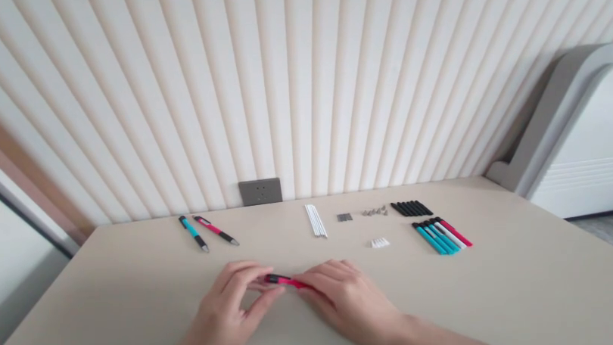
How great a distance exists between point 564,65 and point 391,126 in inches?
13.72

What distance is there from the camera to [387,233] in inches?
18.98

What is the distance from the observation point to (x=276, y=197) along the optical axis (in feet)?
1.843

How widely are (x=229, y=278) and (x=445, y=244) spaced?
14.67 inches

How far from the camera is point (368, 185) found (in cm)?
60.7

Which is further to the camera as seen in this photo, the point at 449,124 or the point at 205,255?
the point at 449,124

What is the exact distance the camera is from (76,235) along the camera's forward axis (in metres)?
0.544

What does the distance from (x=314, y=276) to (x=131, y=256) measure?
0.320 meters

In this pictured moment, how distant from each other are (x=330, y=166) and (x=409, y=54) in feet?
1.030

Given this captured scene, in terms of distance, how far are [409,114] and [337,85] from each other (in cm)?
17.9

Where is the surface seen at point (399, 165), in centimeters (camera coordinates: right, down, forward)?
(22.2, -2.5, 58.0)

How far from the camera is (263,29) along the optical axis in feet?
2.494

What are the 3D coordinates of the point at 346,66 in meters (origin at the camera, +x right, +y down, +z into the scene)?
(0.068, -0.234, 0.372)

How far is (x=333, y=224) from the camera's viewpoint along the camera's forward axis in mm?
504

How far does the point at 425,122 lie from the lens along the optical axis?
1.637ft

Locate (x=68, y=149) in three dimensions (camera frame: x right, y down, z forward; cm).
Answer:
(-131.9, -17.2, 128.5)

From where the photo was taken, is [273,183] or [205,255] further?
[273,183]

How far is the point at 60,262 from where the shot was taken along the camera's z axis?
0.517 meters

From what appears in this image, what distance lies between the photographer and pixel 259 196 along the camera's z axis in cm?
54.5

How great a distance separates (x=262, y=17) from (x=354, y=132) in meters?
0.715
